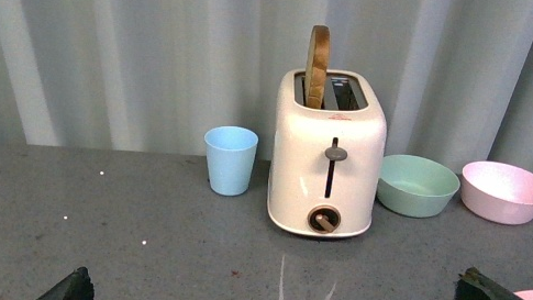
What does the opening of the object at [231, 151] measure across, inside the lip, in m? 0.073
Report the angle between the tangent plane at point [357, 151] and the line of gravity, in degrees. 8
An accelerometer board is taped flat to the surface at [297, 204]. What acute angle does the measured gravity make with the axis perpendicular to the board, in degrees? 90
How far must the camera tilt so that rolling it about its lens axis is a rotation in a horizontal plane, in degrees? 64
